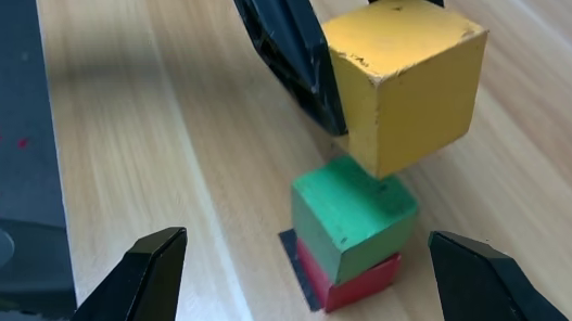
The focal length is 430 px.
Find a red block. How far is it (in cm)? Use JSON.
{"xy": [334, 296], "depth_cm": 21.7}
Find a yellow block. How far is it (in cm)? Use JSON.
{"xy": [406, 55], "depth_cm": 12.9}
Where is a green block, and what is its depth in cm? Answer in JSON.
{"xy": [354, 218], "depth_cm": 18.0}
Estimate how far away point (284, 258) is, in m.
0.254
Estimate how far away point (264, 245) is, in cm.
25.9
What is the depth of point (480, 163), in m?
0.284
